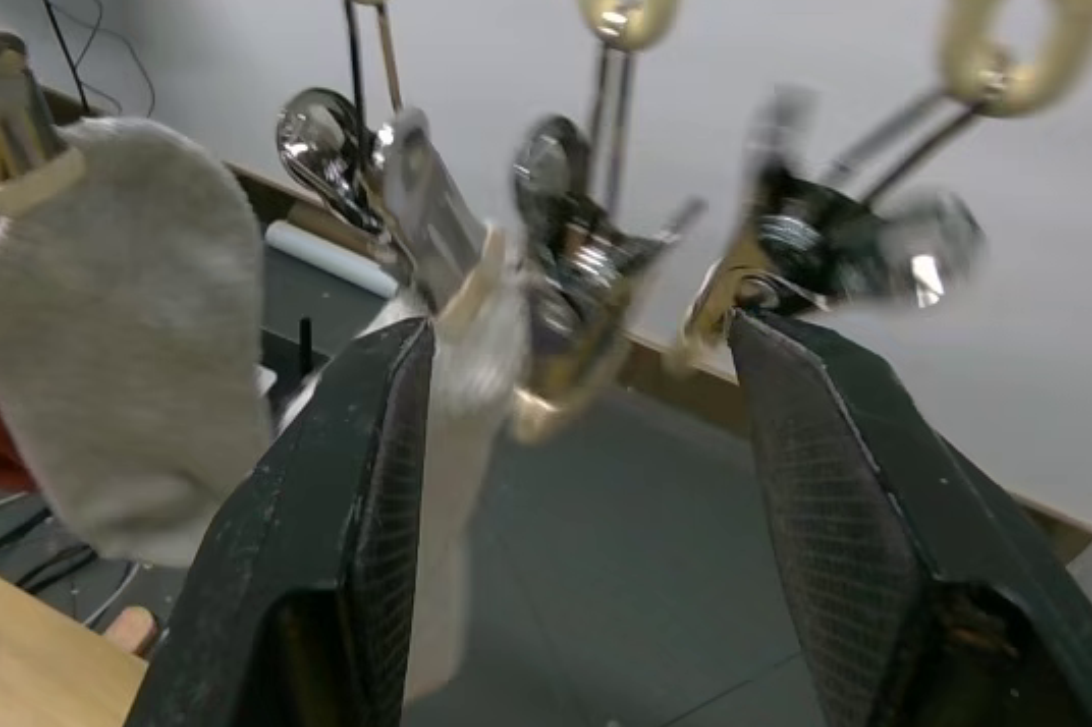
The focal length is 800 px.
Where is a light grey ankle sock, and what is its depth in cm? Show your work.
Location: (102, 308)
Endpoints: (15, 439), (259, 236)
Span in the image = √((259 − 15)² + (439 − 236)²) = 317 px
Physical span ≈ 9.4 cm
Depth = focal length × physical span / span in the image = 800 × 9.4 / 317 = 23.7 cm
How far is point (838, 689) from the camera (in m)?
0.072
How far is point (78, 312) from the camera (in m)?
0.222
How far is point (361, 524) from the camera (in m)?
0.066
